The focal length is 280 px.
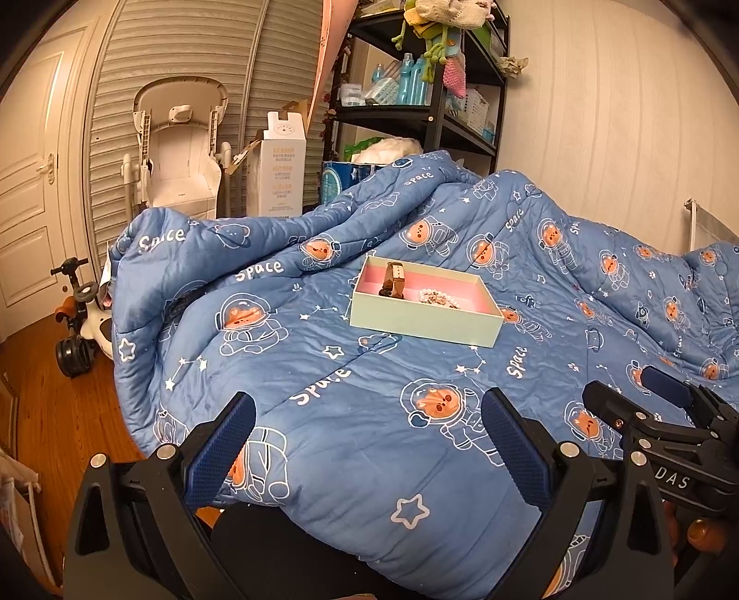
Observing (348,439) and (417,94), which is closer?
(348,439)

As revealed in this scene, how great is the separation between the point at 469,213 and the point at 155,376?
60.0 cm

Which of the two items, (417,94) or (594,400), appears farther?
(417,94)

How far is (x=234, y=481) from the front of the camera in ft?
0.615

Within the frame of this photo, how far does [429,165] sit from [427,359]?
509 millimetres

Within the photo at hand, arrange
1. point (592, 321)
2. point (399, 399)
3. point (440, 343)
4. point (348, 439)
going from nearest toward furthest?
point (348, 439) < point (399, 399) < point (440, 343) < point (592, 321)

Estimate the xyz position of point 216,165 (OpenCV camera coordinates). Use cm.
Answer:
(-69.1, -65.6, 102.6)

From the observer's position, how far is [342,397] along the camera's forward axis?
9.79 inches

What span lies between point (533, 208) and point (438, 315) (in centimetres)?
42.5

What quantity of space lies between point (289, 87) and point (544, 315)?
1.782 m

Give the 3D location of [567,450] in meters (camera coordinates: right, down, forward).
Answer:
(0.059, 0.041, 0.061)

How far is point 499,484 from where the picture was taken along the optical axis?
17.4cm

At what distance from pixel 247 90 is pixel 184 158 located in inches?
20.72

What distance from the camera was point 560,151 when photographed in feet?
3.406

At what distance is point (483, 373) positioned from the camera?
31.1 cm

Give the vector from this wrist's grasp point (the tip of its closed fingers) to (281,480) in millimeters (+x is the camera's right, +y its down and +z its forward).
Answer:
(-64, 91, 45)

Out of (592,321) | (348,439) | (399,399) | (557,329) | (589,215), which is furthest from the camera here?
(589,215)

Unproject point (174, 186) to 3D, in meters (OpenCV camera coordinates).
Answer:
(-0.885, -0.567, 0.973)

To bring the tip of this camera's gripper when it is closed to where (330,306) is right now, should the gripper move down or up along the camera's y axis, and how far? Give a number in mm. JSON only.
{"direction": "up", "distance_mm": 40}

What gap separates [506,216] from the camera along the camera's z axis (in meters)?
0.533

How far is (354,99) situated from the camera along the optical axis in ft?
2.852

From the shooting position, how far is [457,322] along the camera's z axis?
34.6 centimetres

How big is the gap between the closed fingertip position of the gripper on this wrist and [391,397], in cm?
14.0

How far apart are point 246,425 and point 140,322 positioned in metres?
0.278

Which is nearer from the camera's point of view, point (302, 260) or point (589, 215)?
point (302, 260)

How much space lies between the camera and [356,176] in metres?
0.679

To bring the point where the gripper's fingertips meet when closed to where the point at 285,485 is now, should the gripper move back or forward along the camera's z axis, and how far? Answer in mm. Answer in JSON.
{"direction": "forward", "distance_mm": 42}
